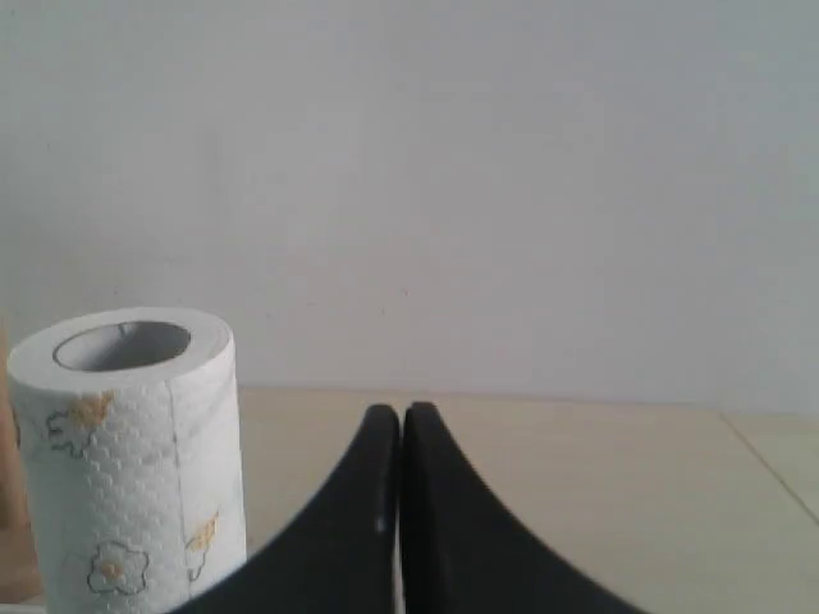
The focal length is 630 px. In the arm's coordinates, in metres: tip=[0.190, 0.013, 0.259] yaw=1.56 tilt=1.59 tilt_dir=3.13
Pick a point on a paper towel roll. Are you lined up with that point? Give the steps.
Paper towel roll: pixel (123, 395)
Where the gripper would land if lowered straight down: below the picture
Error right in the picture ≈ -0.093 m
Error up in the picture ≈ 0.088 m
Picture right, in the arm's axes = (cos(yaw), sin(yaw)) = (cos(1.56), sin(1.56)) = (0.011, 1.000)
Picture up, in the arm's axes = (-sin(yaw), cos(yaw)) = (-1.000, 0.011)
Move = error right × picture right + error up × picture up = -0.093 × (0.011, 1.000) + 0.088 × (-1.000, 0.011) = (-0.089, -0.092) m
Target = tip + move = (0.190, 0.013) + (-0.089, -0.092) = (0.101, -0.079) m
Length of the move = √((-0.089)² + (-0.092)²) = 0.128 m
Lined up (within 0.02 m)? 0.128 ≥ 0.02, so no
